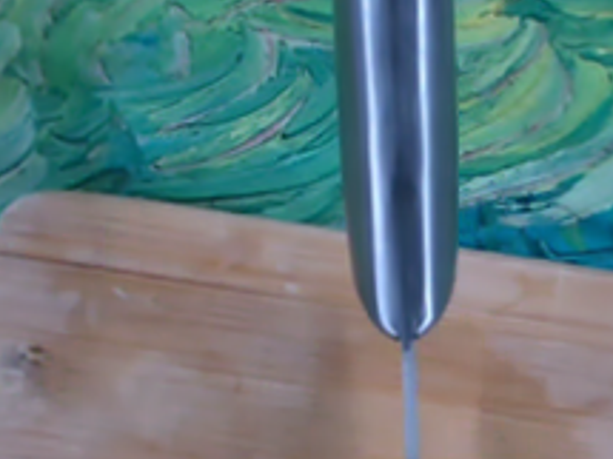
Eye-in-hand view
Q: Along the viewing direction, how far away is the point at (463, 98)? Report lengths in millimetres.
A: About 340 millimetres.
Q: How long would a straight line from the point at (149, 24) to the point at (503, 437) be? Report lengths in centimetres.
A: About 14.2 centimetres.
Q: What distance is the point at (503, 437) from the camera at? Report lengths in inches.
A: About 12.4 inches.
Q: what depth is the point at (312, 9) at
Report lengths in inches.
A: About 13.8 inches.
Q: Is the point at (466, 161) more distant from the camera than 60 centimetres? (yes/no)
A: No.
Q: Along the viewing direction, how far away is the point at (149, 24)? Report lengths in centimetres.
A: About 35.2 centimetres.
